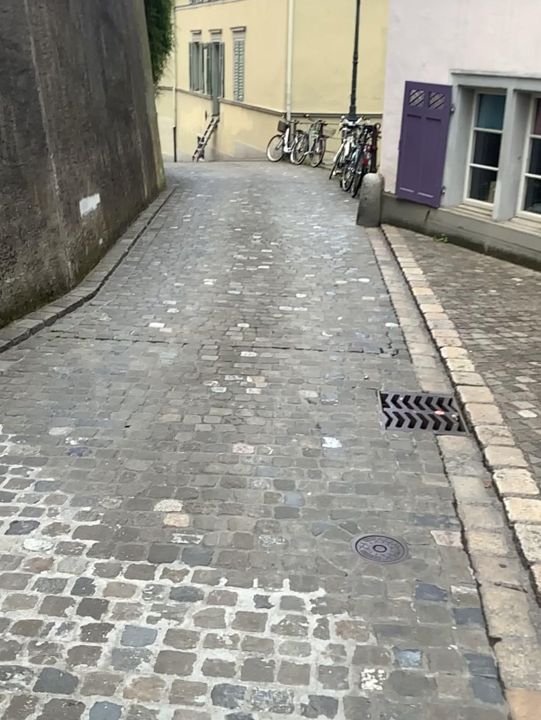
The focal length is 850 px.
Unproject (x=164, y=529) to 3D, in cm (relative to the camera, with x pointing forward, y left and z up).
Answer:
(284, 35, -56)

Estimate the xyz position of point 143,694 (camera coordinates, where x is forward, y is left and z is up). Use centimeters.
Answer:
(207, 30, -81)

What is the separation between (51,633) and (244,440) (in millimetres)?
1430

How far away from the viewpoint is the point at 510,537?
283cm

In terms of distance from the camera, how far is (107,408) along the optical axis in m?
3.84

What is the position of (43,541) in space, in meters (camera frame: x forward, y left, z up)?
(2.72, 0.72, -0.57)

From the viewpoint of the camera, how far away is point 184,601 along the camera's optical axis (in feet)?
8.02

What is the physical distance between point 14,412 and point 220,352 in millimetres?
1284

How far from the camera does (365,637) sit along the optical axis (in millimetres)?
2321

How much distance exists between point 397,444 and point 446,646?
1.36 metres

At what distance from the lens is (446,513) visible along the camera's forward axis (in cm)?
301

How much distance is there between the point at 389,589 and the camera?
2.55 m

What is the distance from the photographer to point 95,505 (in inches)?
117

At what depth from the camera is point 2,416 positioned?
3702 mm

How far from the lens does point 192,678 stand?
214cm
